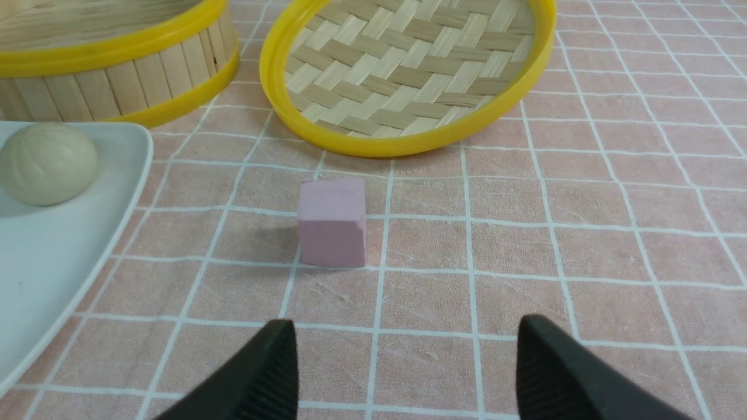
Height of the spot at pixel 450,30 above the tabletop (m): 0.04
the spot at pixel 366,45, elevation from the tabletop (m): 0.02
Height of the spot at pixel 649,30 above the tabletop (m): 0.00
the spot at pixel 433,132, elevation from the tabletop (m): 0.02
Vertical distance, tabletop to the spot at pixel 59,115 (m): 0.02
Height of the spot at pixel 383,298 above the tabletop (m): 0.00
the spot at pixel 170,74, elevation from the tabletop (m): 0.03
